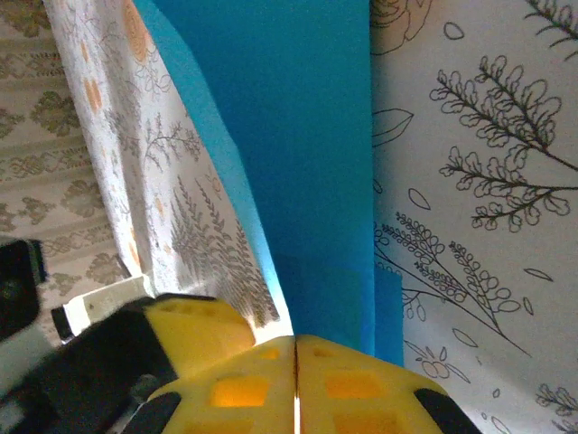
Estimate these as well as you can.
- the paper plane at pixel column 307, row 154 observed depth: 9 cm
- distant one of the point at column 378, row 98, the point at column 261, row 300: the point at column 261, row 300
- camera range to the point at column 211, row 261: 23 cm
